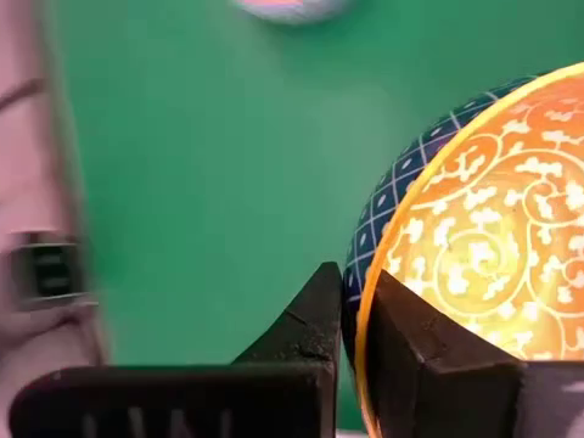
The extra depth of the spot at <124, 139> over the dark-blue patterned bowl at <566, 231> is 21 centimeters.
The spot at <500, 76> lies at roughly 22 centimeters from the camera.
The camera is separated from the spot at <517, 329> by 13 centimeters.
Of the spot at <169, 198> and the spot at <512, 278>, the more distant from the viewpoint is the spot at <169, 198>.
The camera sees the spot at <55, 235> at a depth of 34 centimeters.
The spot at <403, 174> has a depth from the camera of 9 centimeters.
